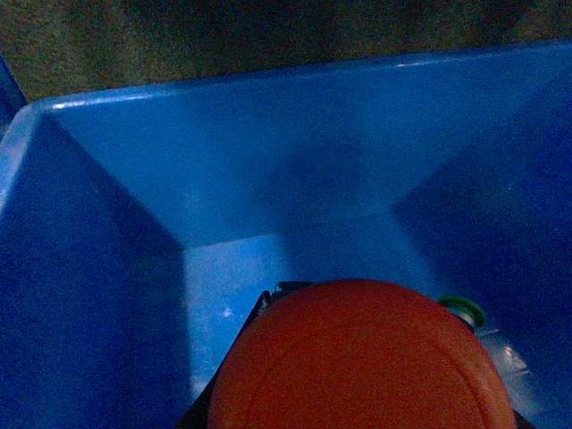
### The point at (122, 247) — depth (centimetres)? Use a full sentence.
Looking through the camera, the point at (122, 247) is about 32.0 centimetres away.

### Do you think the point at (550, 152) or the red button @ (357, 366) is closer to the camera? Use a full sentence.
Out of the point at (550, 152) and the red button @ (357, 366), closest to the camera is the red button @ (357, 366).

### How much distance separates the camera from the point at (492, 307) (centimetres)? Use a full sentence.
The point at (492, 307) is at a depth of 32.6 centimetres.

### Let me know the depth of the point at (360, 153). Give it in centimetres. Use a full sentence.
Relative to the camera, the point at (360, 153) sits at a depth of 33.2 centimetres.

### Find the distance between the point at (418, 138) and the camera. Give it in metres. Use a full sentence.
In this image, the depth of the point at (418, 138) is roughly 0.337 metres.

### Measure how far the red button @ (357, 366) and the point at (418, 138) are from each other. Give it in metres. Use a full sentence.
As the crow flies, the red button @ (357, 366) to the point at (418, 138) is 0.306 metres.

